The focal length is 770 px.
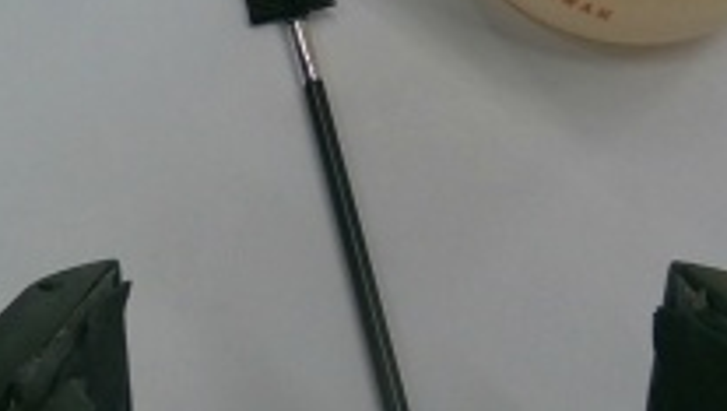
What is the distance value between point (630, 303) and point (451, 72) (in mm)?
81

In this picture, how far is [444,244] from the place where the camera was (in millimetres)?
200

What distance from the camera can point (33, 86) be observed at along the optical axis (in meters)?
0.209

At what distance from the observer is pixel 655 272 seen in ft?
0.665

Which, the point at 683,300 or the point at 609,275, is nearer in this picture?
the point at 683,300

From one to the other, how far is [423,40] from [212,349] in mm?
109

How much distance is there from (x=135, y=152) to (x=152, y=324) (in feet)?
0.160

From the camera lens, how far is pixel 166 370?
17.8cm

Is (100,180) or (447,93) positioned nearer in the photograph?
(100,180)

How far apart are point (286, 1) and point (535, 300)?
0.110 m

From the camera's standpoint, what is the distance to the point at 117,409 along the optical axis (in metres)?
0.091

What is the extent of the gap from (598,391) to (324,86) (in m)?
0.109

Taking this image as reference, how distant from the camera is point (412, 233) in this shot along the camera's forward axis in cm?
20.1

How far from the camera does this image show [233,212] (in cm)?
19.8

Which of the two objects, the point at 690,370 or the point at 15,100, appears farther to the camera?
the point at 15,100

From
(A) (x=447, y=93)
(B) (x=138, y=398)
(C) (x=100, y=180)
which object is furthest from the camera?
(A) (x=447, y=93)

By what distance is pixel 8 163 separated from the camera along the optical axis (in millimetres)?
197

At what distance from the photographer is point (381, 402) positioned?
0.180m

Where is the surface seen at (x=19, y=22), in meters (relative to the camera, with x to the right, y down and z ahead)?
(-0.098, -0.052, 0.217)

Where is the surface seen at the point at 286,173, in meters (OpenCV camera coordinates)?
(-0.021, -0.008, 0.204)

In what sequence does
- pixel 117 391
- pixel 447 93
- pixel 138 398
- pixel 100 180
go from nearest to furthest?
pixel 117 391 → pixel 138 398 → pixel 100 180 → pixel 447 93

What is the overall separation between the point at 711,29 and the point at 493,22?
6.0cm

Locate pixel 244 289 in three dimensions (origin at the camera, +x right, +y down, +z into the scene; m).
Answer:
(-0.030, 0.021, 0.189)
